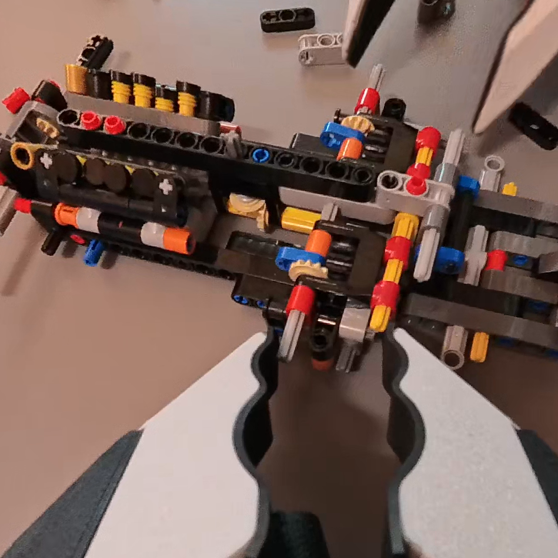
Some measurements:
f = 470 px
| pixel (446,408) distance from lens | 0.09m. |
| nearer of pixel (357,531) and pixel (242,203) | Pixel (357,531). |
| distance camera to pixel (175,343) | 0.17m. |
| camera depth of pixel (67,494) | 0.08m. |
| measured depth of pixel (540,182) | 0.18m. |
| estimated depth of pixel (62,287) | 0.18m. |
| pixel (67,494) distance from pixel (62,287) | 0.12m. |
